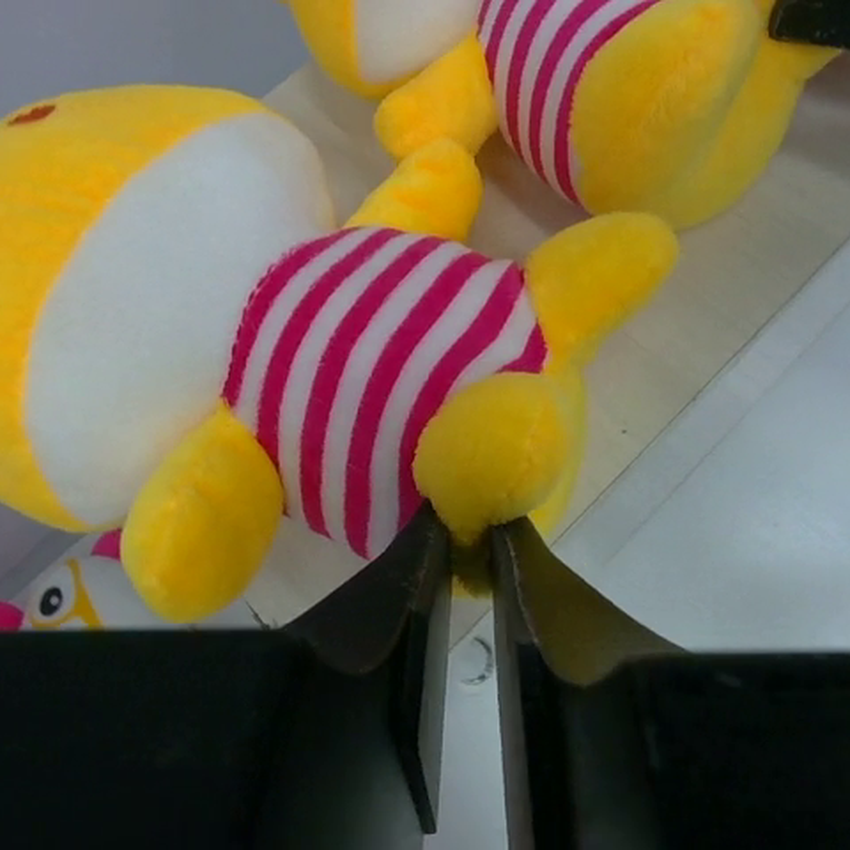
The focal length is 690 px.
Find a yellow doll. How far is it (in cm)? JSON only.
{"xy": [147, 344], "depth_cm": 14.4}
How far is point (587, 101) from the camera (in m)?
0.17
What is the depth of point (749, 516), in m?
0.53
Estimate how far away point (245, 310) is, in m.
0.15
